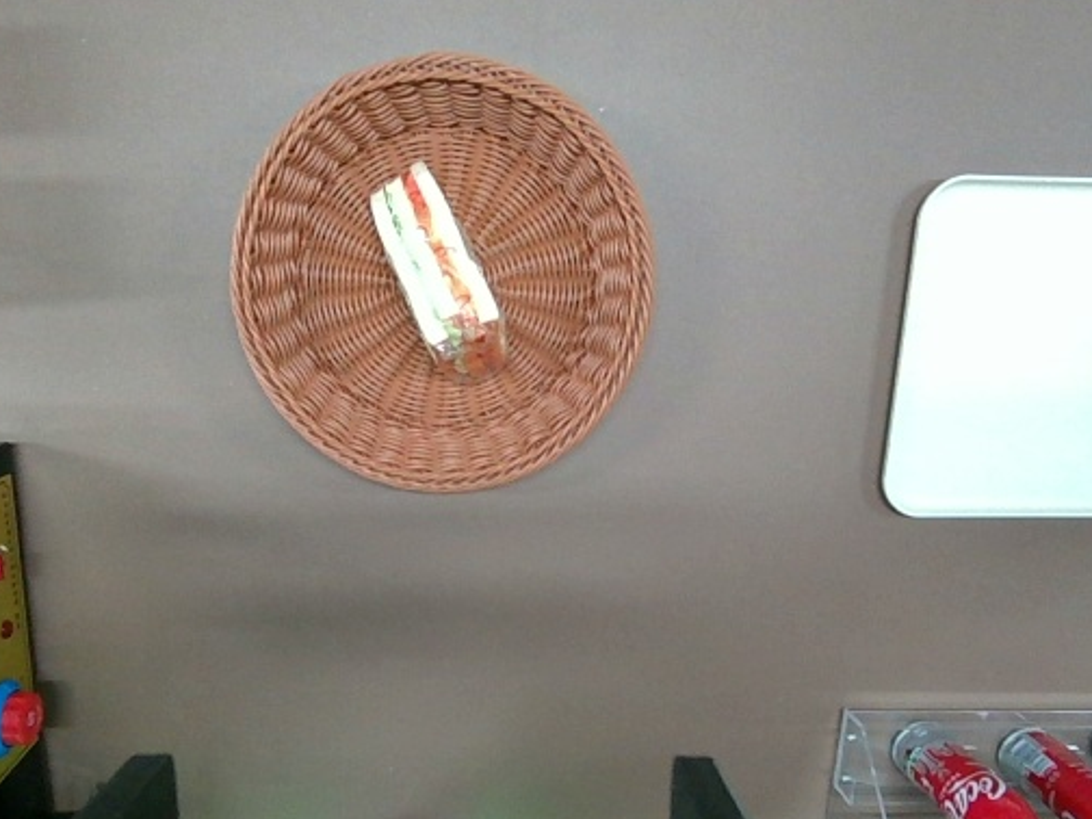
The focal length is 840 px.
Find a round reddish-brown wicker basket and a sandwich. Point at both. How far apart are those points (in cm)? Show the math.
Round reddish-brown wicker basket: pixel (317, 382), depth ≈ 63.1 cm
Sandwich: pixel (434, 267), depth ≈ 53.8 cm
Gap across the image ≈ 11.2 cm
Depth gap = 63.1 − 53.8 = 9.3 cm
Straight-line distance = √(gap across the image² + depth gap²) = √(11.2² + 9.3²) = 14.6 cm
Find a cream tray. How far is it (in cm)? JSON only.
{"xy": [1041, 349], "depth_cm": 66.8}
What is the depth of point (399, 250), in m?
0.559
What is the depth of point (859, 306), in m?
0.657
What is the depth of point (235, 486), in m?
0.674
